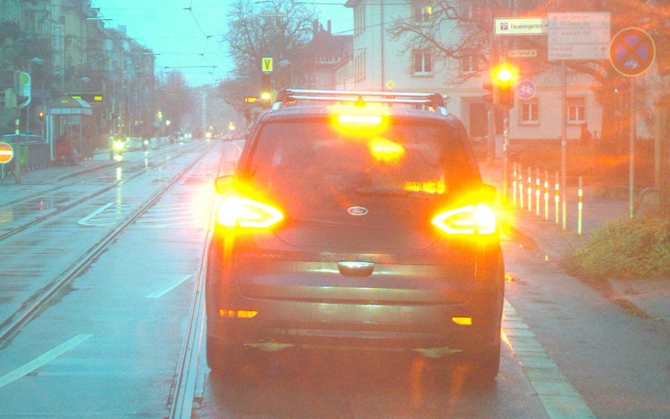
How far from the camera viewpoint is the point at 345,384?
35.0ft

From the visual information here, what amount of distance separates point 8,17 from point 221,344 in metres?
43.0

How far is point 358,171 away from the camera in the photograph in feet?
34.2

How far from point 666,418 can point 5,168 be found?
4352cm

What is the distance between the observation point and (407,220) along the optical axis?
10.4m

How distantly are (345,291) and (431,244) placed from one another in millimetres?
581

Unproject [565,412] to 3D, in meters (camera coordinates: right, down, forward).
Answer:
(1.32, 1.15, 10.21)

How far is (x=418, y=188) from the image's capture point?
34.0 ft

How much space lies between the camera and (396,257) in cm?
1032

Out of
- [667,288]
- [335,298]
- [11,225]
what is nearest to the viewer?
[335,298]

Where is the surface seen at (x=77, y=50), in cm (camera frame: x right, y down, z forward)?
(-767, -469, 5236)

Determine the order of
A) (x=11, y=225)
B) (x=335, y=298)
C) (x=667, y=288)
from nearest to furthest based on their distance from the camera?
(x=335, y=298) < (x=667, y=288) < (x=11, y=225)

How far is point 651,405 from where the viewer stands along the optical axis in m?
10.6

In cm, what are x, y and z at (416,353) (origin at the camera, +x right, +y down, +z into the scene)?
(47, 83, 1030)

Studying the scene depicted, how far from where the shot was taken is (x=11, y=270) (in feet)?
171

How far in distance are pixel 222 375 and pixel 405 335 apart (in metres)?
1.10

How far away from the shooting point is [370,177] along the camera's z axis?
1035 cm

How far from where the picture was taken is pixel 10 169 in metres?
52.1

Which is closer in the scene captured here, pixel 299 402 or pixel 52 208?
pixel 299 402

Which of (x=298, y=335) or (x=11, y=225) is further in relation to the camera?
(x=11, y=225)

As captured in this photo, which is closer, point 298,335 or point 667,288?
point 298,335

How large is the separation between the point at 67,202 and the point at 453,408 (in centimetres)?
4304

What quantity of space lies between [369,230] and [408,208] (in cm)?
26
